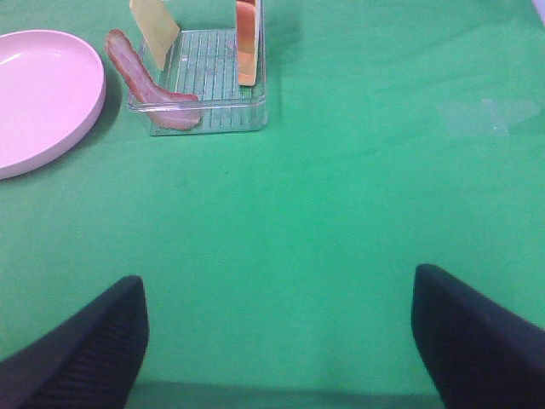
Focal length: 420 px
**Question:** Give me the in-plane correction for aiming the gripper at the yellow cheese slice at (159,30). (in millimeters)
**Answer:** left by 117; up by 67

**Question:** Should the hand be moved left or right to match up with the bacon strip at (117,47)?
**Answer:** left

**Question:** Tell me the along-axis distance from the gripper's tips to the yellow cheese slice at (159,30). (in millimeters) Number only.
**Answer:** 412

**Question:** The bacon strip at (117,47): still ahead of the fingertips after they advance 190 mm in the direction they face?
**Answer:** yes

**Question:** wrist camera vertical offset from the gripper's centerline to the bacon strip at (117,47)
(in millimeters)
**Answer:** up by 53

